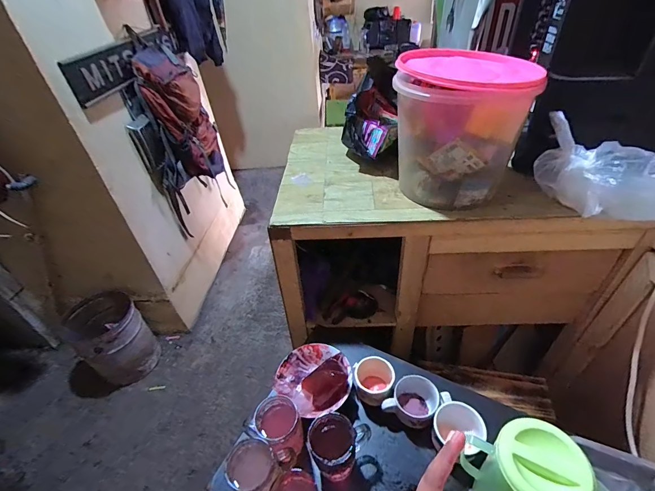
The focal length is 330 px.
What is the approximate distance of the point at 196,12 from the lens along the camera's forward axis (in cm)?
189.9

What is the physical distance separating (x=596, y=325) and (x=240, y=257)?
6.360 ft

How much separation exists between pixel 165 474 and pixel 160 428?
182 mm

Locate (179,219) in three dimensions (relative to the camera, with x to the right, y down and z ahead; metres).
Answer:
(-0.789, -0.140, 1.779)

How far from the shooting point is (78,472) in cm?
143.9

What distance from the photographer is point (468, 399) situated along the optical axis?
64.4 cm

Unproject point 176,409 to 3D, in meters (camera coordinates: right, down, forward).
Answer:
(-0.690, 0.749, 1.526)

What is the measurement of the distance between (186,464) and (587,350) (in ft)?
5.074

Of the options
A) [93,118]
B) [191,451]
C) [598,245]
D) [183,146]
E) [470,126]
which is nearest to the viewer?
[470,126]

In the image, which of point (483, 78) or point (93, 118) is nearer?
point (483, 78)

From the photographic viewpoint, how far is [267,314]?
1.911m

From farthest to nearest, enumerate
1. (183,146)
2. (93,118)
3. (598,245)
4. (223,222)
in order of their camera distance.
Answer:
(223,222) > (183,146) > (93,118) > (598,245)

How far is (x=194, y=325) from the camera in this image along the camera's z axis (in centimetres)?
185.7

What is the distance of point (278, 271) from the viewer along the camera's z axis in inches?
30.15

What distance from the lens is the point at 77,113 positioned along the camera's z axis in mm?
1310

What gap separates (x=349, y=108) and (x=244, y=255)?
1.654 metres

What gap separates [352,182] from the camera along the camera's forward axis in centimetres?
80.5

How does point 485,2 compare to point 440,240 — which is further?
point 485,2

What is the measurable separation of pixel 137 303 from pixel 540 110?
176.1 centimetres

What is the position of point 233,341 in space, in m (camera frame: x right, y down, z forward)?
(-0.498, 0.510, 1.770)

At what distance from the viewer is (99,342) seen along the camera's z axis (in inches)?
57.01

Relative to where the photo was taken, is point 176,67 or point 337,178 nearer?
point 337,178

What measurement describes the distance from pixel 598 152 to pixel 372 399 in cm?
60.3
